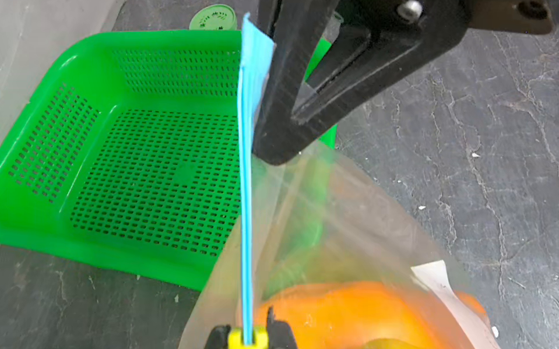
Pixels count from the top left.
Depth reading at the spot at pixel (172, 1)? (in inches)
26.0 inches
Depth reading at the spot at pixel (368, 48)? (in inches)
5.3 inches
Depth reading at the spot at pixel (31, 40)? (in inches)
21.5 inches
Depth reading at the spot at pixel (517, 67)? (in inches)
18.2 inches
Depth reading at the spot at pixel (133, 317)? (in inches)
16.2 inches
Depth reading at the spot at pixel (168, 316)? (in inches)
16.0 inches
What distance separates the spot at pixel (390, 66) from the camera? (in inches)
4.9 inches
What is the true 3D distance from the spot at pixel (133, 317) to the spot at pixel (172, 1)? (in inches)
19.6 inches
